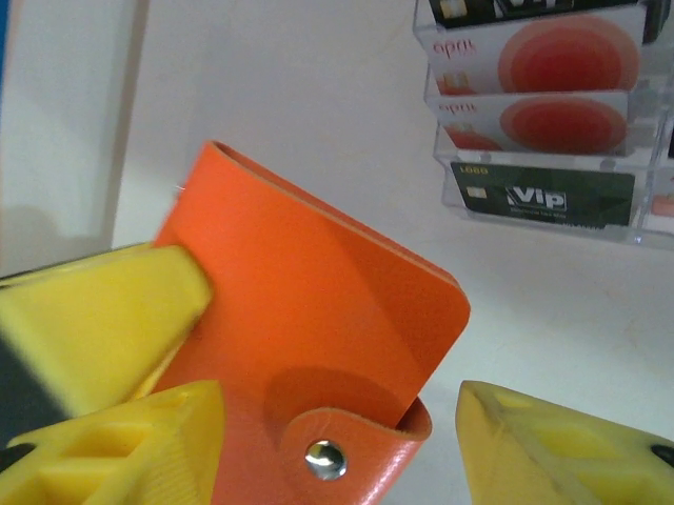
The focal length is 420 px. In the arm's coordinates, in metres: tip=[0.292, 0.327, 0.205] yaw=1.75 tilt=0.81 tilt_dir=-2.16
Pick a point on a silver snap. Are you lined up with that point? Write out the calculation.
Silver snap: at (326, 460)
Where the gripper would land, going straight down: (340, 400)
Offset right in the image: about -0.004 m
Offset up in the image: about -0.015 m
Image right, in the arm's axes = (cos(yaw), sin(yaw)) = (cos(1.75), sin(1.75)) = (-0.178, 0.984)
Image up, in the arm's axes = (-sin(yaw), cos(yaw)) = (-0.984, -0.178)
Move = offset right * image right + offset up * image up = -0.004 * (-0.178, 0.984) + (-0.015) * (-0.984, -0.178) = (0.015, -0.001) m
Target = tip + move = (0.292, 0.327) + (0.015, -0.001) = (0.307, 0.326) m
Distance to move = sqrt(0.015^2 + (-0.001)^2) = 0.015 m
Lined up (within 0.02 m)? 0.015 < 0.02, so yes
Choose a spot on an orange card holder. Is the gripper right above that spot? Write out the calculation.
Orange card holder: at (323, 331)
Where the gripper would land, going straight down: (340, 400)
Offset right in the image: about -0.001 m
Offset up in the image: about 0.015 m
Image right, in the arm's axes = (cos(yaw), sin(yaw)) = (cos(1.75), sin(1.75)) = (-0.178, 0.984)
Image up, in the arm's axes = (-sin(yaw), cos(yaw)) = (-0.984, -0.178)
Move = offset right * image right + offset up * image up = -0.001 * (-0.178, 0.984) + 0.015 * (-0.984, -0.178) = (-0.015, -0.004) m
Target = tip + move = (0.292, 0.327) + (-0.015, -0.004) = (0.277, 0.323) m
Distance to move = sqrt((-0.015)^2 + (-0.004)^2) = 0.016 m
Lined up (within 0.02 m)? 0.016 < 0.02, so yes
